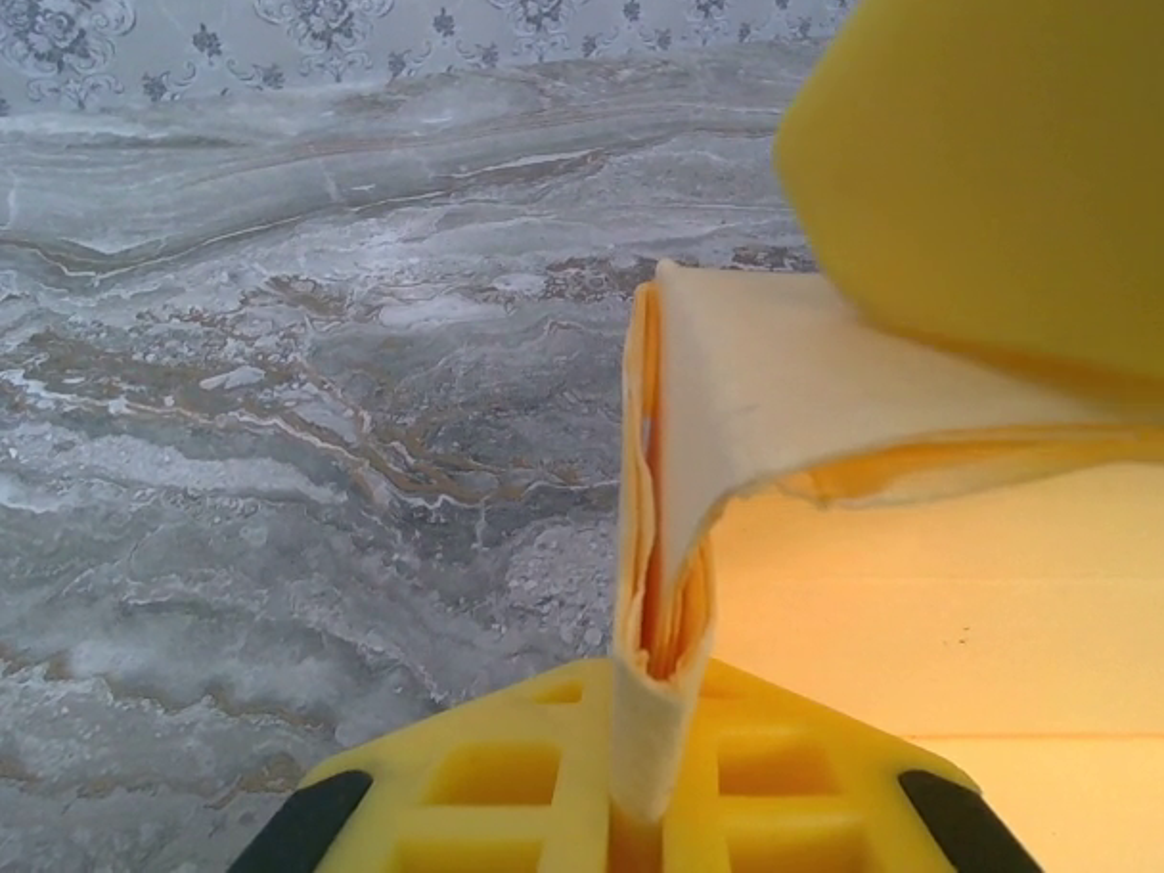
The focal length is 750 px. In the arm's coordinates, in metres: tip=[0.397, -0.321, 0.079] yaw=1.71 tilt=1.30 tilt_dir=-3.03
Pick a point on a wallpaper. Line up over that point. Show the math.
Wallpaper: at (100, 29)
Going straight down, the gripper lands at: (632, 697)
Error right in the picture ≈ -0.232 m
Error up in the picture ≈ 0.309 m
Picture right, in the arm's axes = (cos(yaw), sin(yaw)) = (cos(1.71), sin(1.71)) = (-0.139, 0.990)
Picture up, in the arm's axes = (-sin(yaw), cos(yaw)) = (-0.990, -0.139)
Move = error right × picture right + error up × picture up = -0.232 × (-0.139, 0.990) + 0.309 × (-0.990, -0.139) = (-0.274, -0.273) m
Target = tip + move = (0.397, -0.321) + (-0.274, -0.273) = (0.123, -0.594) m
Distance to move = √((-0.274)² + (-0.273)²) = 0.387 m
Lined up before moving (within 0.02 m)? 0.387 ≥ 0.02, so no
